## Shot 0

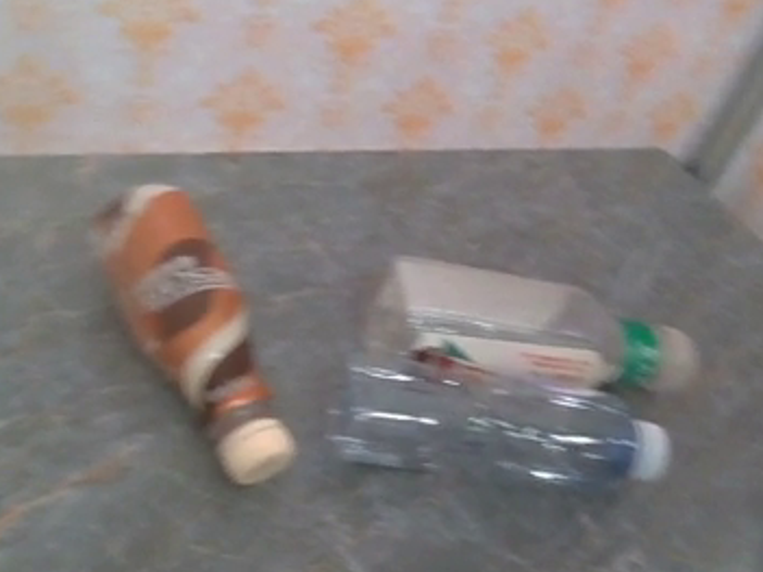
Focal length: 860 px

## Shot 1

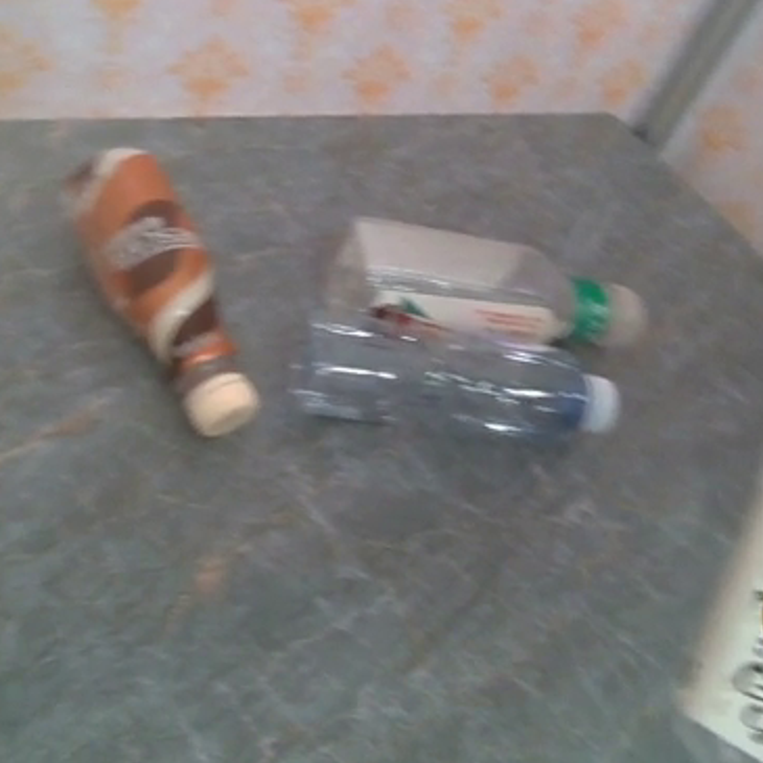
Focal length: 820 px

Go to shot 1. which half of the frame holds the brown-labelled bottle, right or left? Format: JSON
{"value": "left"}

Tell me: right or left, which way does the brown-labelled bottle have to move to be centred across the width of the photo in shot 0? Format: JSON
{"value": "right"}

